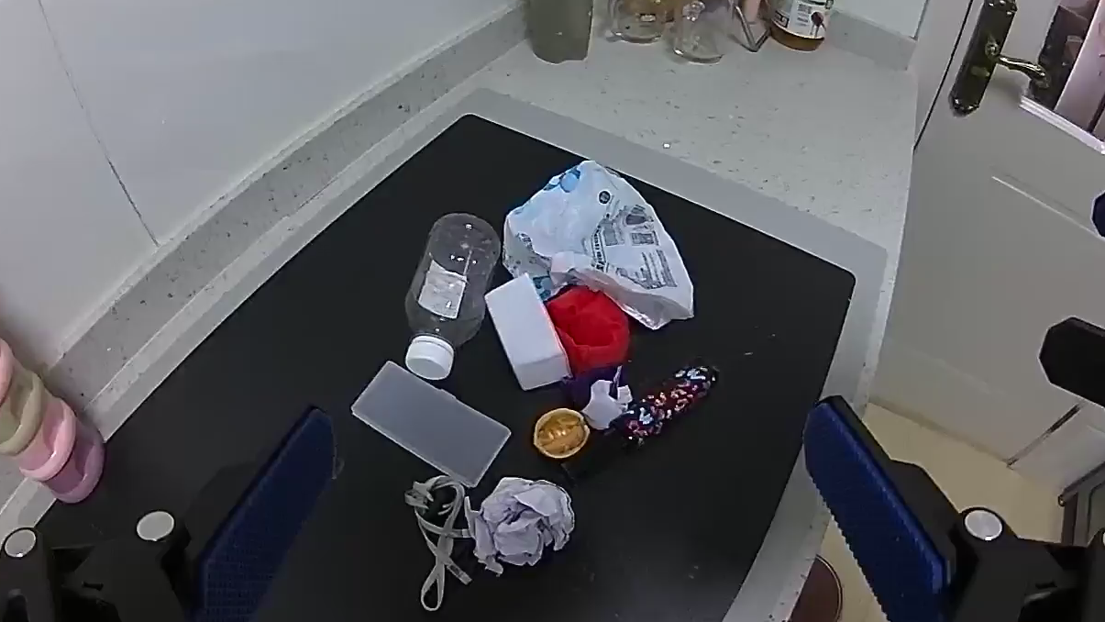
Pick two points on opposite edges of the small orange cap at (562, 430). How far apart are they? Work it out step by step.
Actual size ≈ 3.8 cm
Endpoints: (539, 453), (580, 413)
Size in pixels = √((580 − 539)² + (453 − 413)²) = 57 px
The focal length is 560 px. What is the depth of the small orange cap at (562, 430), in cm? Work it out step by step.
Distance = focal length × actual size ÷ size in pixels = 560 × 3.8 ÷ 57 = 37.3 cm
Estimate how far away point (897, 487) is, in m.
0.072
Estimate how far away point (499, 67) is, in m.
0.695
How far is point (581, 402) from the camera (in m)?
0.361
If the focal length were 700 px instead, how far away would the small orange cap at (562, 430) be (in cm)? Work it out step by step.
Distance = focal length × actual size ÷ size in pixels = 700 × 3.8 ÷ 57 = 46.7 cm
